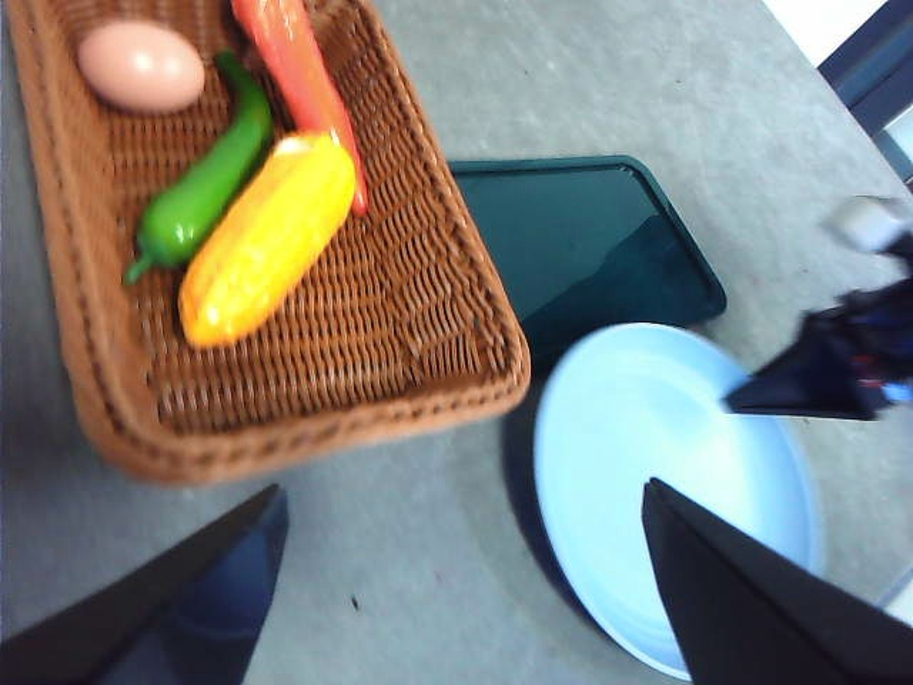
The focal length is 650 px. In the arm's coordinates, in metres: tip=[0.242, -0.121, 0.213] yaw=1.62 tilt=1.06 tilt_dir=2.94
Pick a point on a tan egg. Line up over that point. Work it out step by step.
Tan egg: pixel (140, 67)
Going straight down, the gripper lands at: (275, 681)
Offset right in the picture ≈ -0.127 m
Offset up in the picture ≈ 0.265 m
Picture right, in the arm's axes = (cos(yaw), sin(yaw)) = (cos(1.62), sin(1.62)) = (-0.049, 0.999)
Picture up, in the arm's axes = (-sin(yaw), cos(yaw)) = (-0.999, -0.049)
Move = offset right × picture right + offset up × picture up = -0.127 × (-0.049, 0.999) + 0.265 × (-0.999, -0.049) = (-0.259, -0.140) m
Goal = tip + move = (0.242, -0.121) + (-0.259, -0.140) = (-0.017, -0.261) m
Distance to move = √((-0.259)² + (-0.140)²) = 0.294 m
Lined up before the move (within 0.02 m)? 0.294 ≥ 0.02, so no
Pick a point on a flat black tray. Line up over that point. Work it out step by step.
Flat black tray: pixel (585, 243)
Going straight down, the gripper lands at: (275, 681)
Offset right in the picture ≈ 0.178 m
Offset up in the picture ≈ 0.312 m
Picture right, in the arm's axes = (cos(yaw), sin(yaw)) = (cos(1.62), sin(1.62)) = (-0.049, 0.999)
Picture up, in the arm's axes = (-sin(yaw), cos(yaw)) = (-0.999, -0.049)
Move = offset right × picture right + offset up × picture up = 0.178 × (-0.049, 0.999) + 0.312 × (-0.999, -0.049) = (-0.320, 0.163) m
Goal = tip + move = (0.242, -0.121) + (-0.320, 0.163) = (-0.078, 0.042) m
Distance to move = √((-0.320)² + 0.163²) = 0.359 m
Lined up before the move (within 0.02 m)? 0.359 ≥ 0.02, so no
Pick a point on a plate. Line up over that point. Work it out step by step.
Plate: pixel (656, 457)
Going straight down, the gripper lands at: (275, 681)
Offset right in the picture ≈ 0.216 m
Offset up in the picture ≈ 0.143 m
Picture right, in the arm's axes = (cos(yaw), sin(yaw)) = (cos(1.62), sin(1.62)) = (-0.049, 0.999)
Picture up, in the arm's axes = (-sin(yaw), cos(yaw)) = (-0.999, -0.049)
Move = offset right × picture right + offset up × picture up = 0.216 × (-0.049, 0.999) + 0.143 × (-0.999, -0.049) = (-0.153, 0.209) m
Goal = tip + move = (0.242, -0.121) + (-0.153, 0.209) = (0.089, 0.088) m
Distance to move = √((-0.153)² + 0.209²) = 0.259 m
Lined up before the move (within 0.02 m)? 0.259 ≥ 0.02, so no
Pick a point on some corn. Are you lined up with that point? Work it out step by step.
Corn: pixel (268, 236)
Going straight down, the gripper lands at: (275, 681)
Offset right in the picture ≈ -0.047 m
Offset up in the picture ≈ 0.173 m
Picture right, in the arm's axes = (cos(yaw), sin(yaw)) = (cos(1.62), sin(1.62)) = (-0.049, 0.999)
Picture up, in the arm's axes = (-sin(yaw), cos(yaw)) = (-0.999, -0.049)
Move = offset right × picture right + offset up × picture up = -0.047 × (-0.049, 0.999) + 0.173 × (-0.999, -0.049) = (-0.171, -0.055) m
Goal = tip + move = (0.242, -0.121) + (-0.171, -0.055) = (0.071, -0.176) m
Distance to move = √((-0.171)² + (-0.055)²) = 0.180 m
Lined up (within 0.02 m)? 0.180 ≥ 0.02, so no
